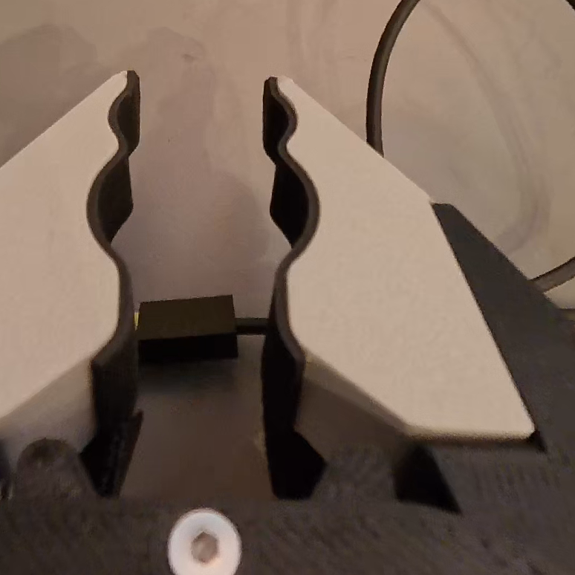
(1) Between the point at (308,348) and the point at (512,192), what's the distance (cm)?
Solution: The distance is about 13.1 cm.
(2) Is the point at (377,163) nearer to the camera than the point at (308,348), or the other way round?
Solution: Pretty sure it's the point at (308,348).
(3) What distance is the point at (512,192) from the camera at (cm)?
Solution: 18.5 cm or so.
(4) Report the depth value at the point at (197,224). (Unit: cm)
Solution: Maybe 16.8 cm.
